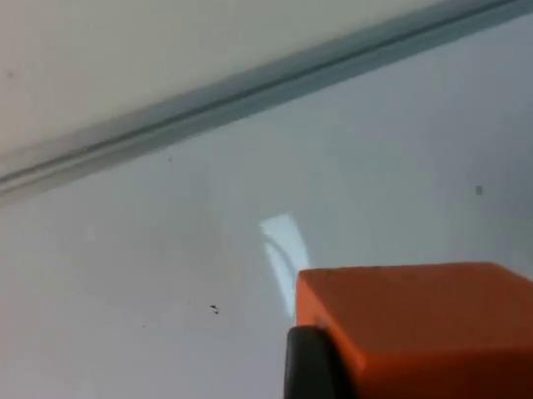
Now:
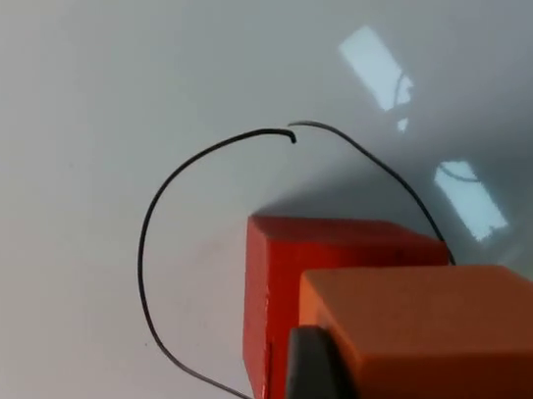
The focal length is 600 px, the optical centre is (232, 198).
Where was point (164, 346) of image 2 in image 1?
out of view
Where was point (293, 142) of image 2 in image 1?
out of view
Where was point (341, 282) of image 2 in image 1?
moved
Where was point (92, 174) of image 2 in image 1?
out of view
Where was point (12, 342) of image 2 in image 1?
out of view
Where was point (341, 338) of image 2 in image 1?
on the gripper
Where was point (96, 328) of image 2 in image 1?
out of view
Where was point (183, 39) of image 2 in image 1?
out of view
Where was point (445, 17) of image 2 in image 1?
out of view
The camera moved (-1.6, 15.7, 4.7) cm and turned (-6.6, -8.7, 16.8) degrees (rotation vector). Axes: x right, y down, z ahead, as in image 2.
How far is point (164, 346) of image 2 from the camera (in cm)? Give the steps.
Match in image 1: out of view, so can't triangulate
Depth by eye ≈ 21.2 cm
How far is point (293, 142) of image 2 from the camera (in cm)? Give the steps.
Match in image 1: out of view, so can't triangulate
Depth by eye ≈ 21.2 cm
